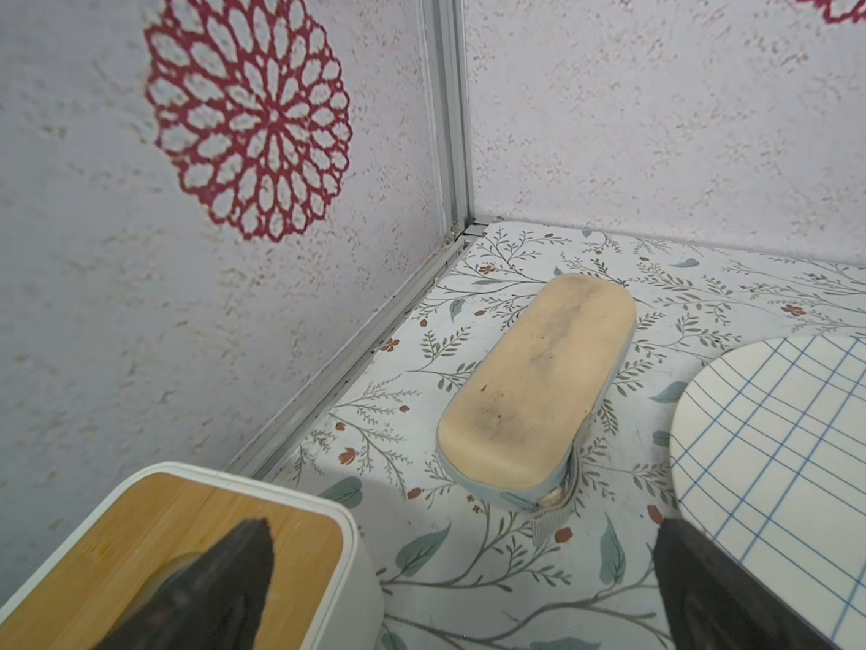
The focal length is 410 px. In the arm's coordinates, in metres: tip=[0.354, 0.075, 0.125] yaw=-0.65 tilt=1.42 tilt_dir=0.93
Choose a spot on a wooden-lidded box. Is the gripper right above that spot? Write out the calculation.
Wooden-lidded box: at (165, 547)
Where the gripper would land: below the picture
Offset right in the picture ≈ -0.124 m
Offset up in the picture ≈ 0.036 m
Picture right, in the arm's axes = (cos(yaw), sin(yaw)) = (cos(-0.65), sin(-0.65)) = (0.796, -0.605)
Picture up, in the arm's axes = (-sin(yaw), cos(yaw)) = (0.605, 0.796)
Move = offset right × picture right + offset up × picture up = -0.124 × (0.796, -0.605) + 0.036 × (0.605, 0.796) = (-0.077, 0.104) m
Target = tip + move = (0.354, 0.075) + (-0.077, 0.104) = (0.277, 0.179) m
Distance to move = √((-0.077)² + 0.104²) = 0.129 m
Lined up (within 0.02 m)? 0.129 ≥ 0.02, so no
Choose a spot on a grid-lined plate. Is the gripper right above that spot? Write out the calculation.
Grid-lined plate: at (864, 482)
Where the gripper would land: below the picture
Offset right in the picture ≈ 0.201 m
Offset up in the picture ≈ 0.076 m
Picture right, in the arm's axes = (cos(yaw), sin(yaw)) = (cos(-0.65), sin(-0.65)) = (0.796, -0.605)
Picture up, in the arm's axes = (-sin(yaw), cos(yaw)) = (0.605, 0.796)
Move = offset right × picture right + offset up × picture up = 0.201 × (0.796, -0.605) + 0.076 × (0.605, 0.796) = (0.206, -0.061) m
Target = tip + move = (0.354, 0.075) + (0.206, -0.061) = (0.560, 0.014) m
Distance to move = √(0.206² + (-0.061)²) = 0.215 m
Lined up (within 0.02 m)? 0.215 ≥ 0.02, so no
